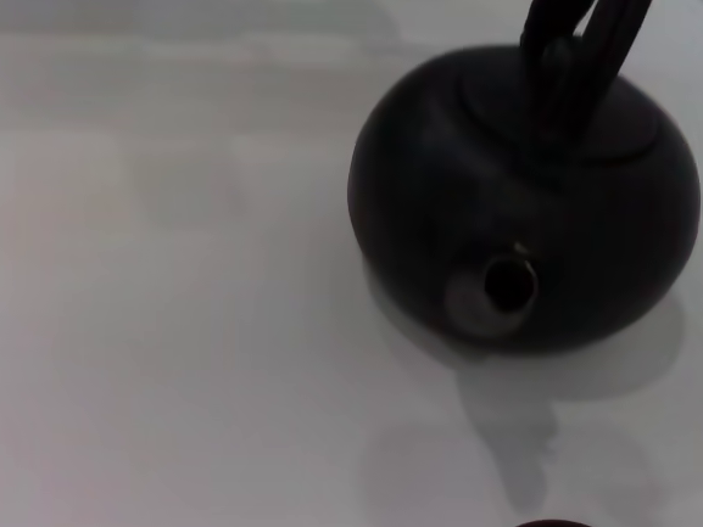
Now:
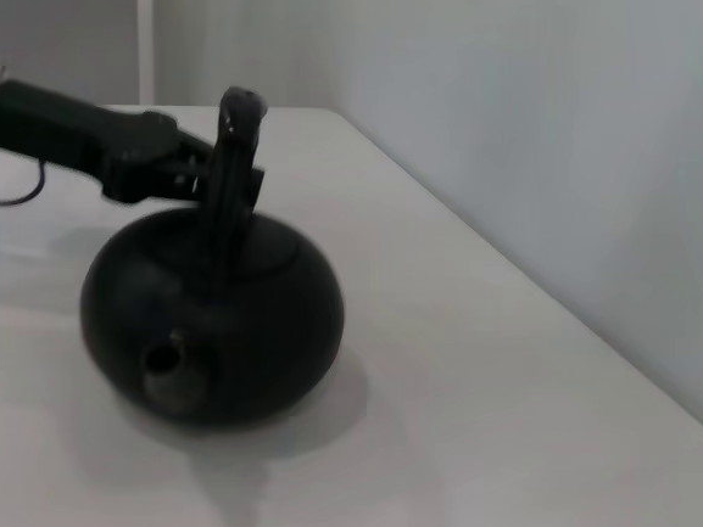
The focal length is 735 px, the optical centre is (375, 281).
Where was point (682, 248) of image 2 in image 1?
out of view
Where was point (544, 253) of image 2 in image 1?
out of view
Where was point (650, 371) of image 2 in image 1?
out of view
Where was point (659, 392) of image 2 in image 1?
out of view
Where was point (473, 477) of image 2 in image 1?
out of view
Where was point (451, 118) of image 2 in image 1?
out of view
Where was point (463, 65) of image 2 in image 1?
out of view
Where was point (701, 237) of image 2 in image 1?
out of view
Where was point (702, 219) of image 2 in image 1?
out of view
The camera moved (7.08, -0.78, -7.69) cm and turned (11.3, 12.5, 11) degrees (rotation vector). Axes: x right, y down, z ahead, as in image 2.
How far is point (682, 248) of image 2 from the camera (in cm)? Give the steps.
Same point in image 1: out of view, so can't triangulate
Depth by eye ~ 43.1 cm
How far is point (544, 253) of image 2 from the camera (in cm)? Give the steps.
Same point in image 1: out of view, so can't triangulate
Depth by eye ~ 53.4 cm
